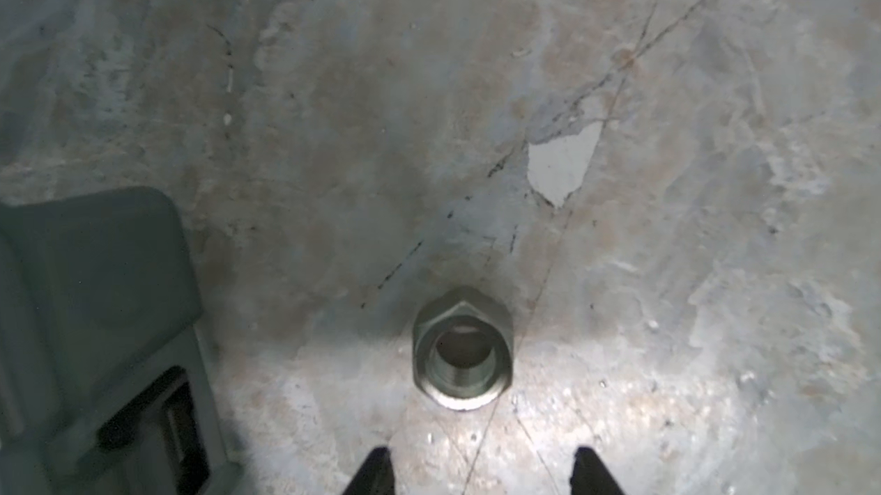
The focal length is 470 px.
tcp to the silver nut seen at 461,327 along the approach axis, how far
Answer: 3 centimetres
